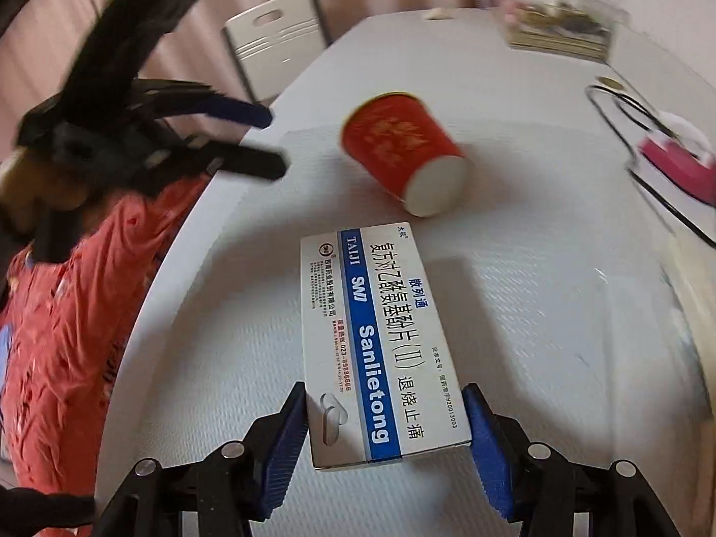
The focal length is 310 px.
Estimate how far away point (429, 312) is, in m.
0.12
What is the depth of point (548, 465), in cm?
6.8
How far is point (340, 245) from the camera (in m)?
0.15
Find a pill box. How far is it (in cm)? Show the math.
Pixel: (378, 343)
Edge pixels: (303, 355), (444, 334)
Size in pixels = √((444 - 303)² + (355 - 334)²) = 143 px
Real size ≈ 5.6 cm
Depth = focal length × real size / size in pixels = 310 × 5.6 / 143 = 12.1 cm
